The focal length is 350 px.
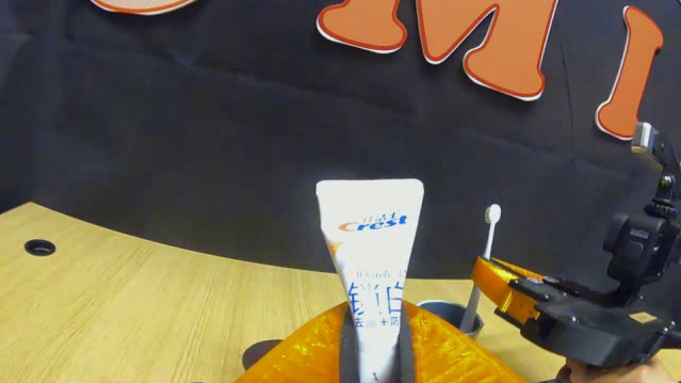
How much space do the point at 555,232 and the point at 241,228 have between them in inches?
23.58

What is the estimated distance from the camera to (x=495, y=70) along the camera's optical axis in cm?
43.4

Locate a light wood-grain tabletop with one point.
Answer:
(118,328)

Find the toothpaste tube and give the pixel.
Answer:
(371, 273)

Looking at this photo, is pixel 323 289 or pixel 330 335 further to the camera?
pixel 323 289

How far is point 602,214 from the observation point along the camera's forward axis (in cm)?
56.8

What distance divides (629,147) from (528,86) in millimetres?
300

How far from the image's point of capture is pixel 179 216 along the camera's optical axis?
496 millimetres

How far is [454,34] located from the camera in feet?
1.32

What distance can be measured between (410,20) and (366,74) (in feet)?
0.34

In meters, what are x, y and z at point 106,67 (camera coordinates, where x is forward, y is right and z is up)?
(0.378, -0.348, 0.186)

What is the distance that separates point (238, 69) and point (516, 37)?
406mm

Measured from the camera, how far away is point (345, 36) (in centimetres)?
39.4

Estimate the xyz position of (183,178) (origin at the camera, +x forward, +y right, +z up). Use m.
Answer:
(0.466, -0.231, 0.016)

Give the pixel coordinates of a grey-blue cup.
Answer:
(450, 314)

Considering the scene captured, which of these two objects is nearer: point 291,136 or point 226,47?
point 226,47

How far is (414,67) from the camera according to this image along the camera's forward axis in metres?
0.43

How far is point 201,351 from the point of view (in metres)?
0.33

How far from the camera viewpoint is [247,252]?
545 millimetres

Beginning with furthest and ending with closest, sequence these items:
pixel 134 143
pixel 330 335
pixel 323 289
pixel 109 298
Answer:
pixel 323 289
pixel 134 143
pixel 109 298
pixel 330 335
